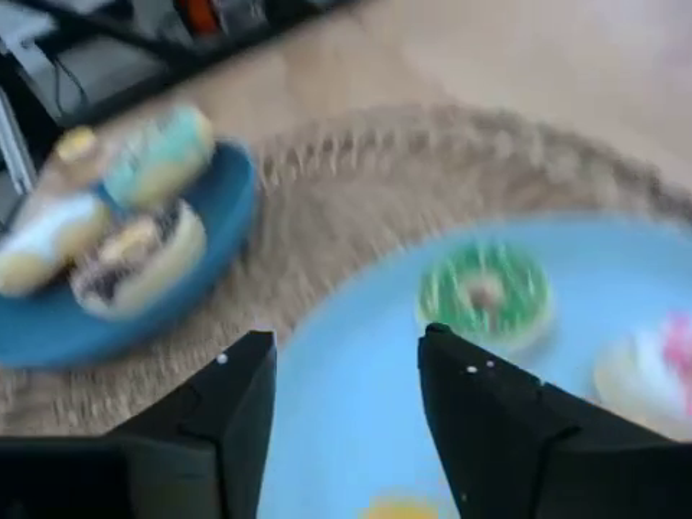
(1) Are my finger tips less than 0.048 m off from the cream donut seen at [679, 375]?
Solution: Nope
